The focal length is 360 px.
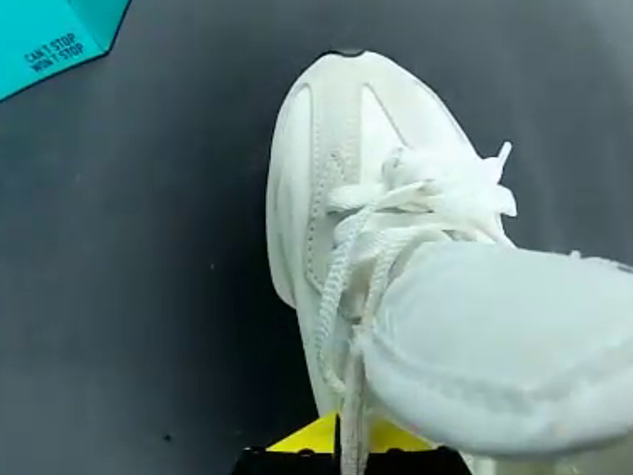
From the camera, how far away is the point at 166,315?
175mm

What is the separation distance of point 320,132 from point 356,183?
0.024 metres

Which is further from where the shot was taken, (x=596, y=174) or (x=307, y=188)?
(x=596, y=174)

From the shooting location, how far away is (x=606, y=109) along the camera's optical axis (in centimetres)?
21.0

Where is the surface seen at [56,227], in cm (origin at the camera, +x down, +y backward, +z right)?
(-1.2, -18.5, -16.7)

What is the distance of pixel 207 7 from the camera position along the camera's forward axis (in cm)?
21.9

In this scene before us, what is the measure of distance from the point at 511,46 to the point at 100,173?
0.983 ft

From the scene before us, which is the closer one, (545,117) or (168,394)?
(168,394)

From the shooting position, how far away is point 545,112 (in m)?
0.205

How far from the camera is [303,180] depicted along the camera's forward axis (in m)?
0.123

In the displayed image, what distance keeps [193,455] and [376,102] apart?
0.636 feet

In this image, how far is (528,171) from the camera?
0.637 ft

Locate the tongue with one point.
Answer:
(561, 354)

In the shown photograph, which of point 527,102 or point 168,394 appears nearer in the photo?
point 168,394

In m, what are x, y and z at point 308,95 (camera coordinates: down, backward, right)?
(-0.056, -0.132, -0.004)

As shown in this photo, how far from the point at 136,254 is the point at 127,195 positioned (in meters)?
0.036

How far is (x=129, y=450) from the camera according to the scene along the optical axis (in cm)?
15.9

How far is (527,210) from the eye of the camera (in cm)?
18.9
